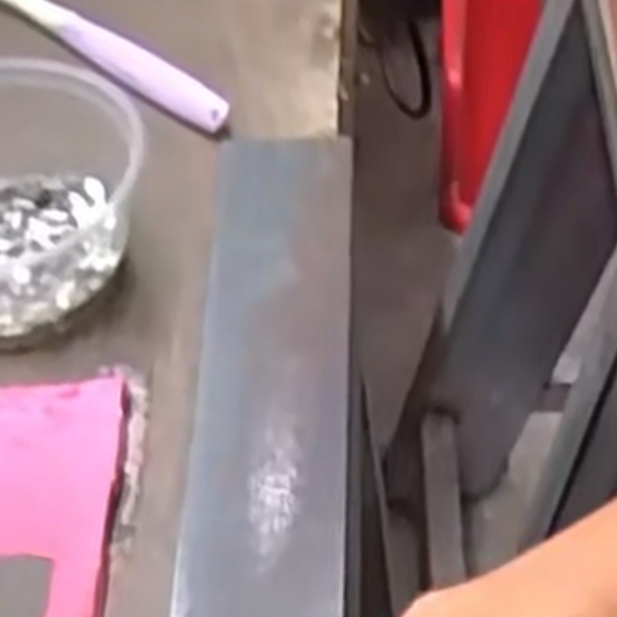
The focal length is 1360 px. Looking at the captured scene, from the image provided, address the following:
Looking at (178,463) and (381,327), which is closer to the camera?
(178,463)

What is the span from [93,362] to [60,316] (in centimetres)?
1.9

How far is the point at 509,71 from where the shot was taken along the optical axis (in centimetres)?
149.9

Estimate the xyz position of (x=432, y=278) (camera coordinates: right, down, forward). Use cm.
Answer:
(13.4, -3.2, 146.4)

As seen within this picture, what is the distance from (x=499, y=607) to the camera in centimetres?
33.0

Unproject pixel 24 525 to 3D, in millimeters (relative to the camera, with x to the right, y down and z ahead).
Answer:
(-83, 64, 404)

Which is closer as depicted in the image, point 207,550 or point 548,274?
point 207,550

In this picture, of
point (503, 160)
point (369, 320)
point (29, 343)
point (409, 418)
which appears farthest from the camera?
point (369, 320)

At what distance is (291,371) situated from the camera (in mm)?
440

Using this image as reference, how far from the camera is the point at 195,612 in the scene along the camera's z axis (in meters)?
0.38

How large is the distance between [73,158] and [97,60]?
0.297 feet

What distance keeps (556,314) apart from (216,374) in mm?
596

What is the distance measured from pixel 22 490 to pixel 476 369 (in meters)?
0.68

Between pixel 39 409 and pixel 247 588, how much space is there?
0.10 metres

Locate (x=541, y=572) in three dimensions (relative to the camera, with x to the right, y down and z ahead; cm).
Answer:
(5.9, 6.7, 34.0)

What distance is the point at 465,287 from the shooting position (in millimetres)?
987

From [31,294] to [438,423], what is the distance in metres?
0.68

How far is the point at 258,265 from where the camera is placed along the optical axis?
1.556 feet

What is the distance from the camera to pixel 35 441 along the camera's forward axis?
42.9 centimetres

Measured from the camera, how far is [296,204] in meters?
0.49

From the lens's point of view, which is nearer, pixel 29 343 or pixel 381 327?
pixel 29 343

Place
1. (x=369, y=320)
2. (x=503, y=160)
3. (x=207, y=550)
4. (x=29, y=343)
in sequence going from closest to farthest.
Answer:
(x=207, y=550) < (x=29, y=343) < (x=503, y=160) < (x=369, y=320)

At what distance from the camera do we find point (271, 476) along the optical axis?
41.4 cm
